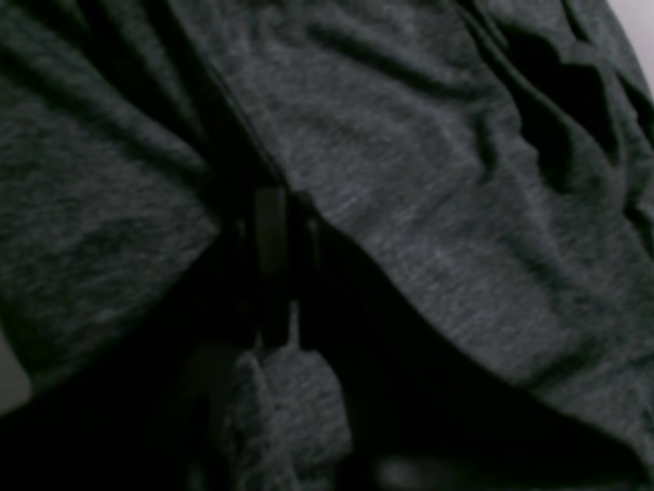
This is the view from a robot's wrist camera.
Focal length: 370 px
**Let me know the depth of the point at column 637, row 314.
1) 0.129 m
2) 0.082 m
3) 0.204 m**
3)

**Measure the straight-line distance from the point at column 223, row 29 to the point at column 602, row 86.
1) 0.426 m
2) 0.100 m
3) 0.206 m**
3)

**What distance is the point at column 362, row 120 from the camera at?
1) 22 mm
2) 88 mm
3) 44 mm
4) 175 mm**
4)

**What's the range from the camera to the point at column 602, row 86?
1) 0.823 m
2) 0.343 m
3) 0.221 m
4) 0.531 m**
3)

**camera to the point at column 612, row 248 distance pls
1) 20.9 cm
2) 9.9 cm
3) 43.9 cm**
1)

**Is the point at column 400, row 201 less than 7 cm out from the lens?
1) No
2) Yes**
1)

